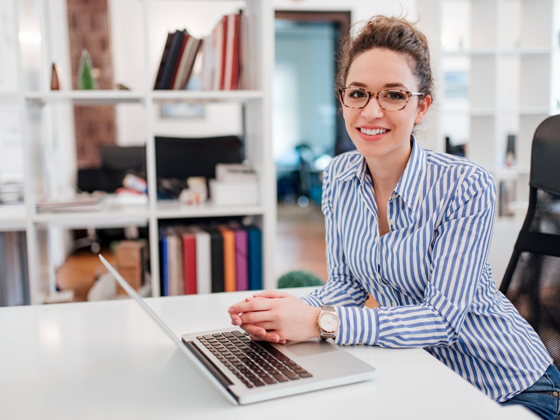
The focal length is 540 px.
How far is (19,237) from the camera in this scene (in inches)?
106

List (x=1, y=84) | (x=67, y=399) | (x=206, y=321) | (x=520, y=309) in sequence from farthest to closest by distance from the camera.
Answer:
(x=1, y=84), (x=520, y=309), (x=206, y=321), (x=67, y=399)

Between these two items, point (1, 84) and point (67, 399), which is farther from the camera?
point (1, 84)

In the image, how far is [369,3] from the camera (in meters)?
6.54

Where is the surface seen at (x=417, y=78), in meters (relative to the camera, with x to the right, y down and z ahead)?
(0.30, -0.29, 1.19)

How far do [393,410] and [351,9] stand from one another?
6478 mm

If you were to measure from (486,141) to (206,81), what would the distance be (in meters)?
2.12

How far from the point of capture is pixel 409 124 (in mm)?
1153

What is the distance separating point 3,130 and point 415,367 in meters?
3.04

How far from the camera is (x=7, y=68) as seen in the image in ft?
10.4

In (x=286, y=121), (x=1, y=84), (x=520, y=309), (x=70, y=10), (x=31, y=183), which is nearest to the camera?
(x=520, y=309)

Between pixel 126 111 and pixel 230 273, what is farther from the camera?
pixel 126 111

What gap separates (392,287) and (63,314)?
70 cm

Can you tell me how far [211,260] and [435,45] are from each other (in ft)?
5.65

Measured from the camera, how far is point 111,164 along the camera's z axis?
202 inches

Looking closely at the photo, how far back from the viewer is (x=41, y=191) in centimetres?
257

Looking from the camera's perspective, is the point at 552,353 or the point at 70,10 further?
the point at 70,10

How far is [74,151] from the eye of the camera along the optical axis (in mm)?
5732

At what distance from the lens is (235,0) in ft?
8.31

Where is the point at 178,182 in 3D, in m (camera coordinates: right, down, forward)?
(-0.61, -0.16, 3.21)

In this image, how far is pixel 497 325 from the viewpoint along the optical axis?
1.11m

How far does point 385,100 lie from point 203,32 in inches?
230

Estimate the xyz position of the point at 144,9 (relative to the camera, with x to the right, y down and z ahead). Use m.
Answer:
(-0.56, -0.83, 2.21)
